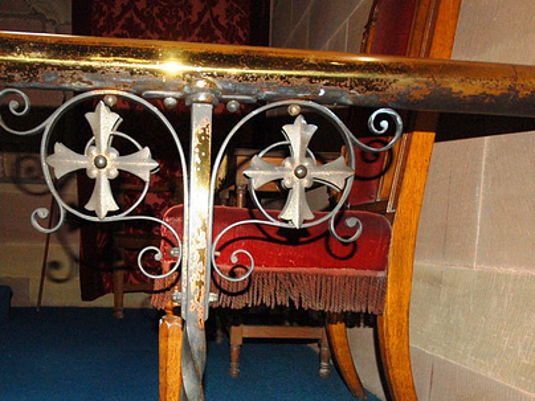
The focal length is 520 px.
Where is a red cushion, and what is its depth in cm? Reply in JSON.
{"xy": [294, 264], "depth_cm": 108.3}
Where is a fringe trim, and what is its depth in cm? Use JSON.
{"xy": [295, 290], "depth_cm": 107.9}
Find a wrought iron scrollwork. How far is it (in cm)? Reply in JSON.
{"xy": [94, 163], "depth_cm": 80.1}
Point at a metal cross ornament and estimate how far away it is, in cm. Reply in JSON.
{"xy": [102, 160], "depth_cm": 79.7}
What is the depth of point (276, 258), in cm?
107.4
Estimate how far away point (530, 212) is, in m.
0.98
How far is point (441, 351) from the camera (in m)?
1.22
